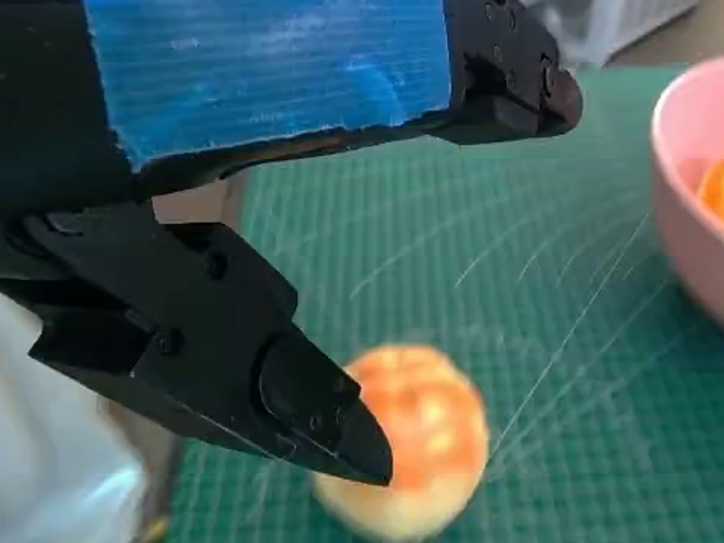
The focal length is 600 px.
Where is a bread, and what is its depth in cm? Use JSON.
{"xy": [426, 404], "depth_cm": 23.7}
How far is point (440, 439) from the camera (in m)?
0.228
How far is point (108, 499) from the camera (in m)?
0.252
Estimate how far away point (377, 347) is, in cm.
31.0
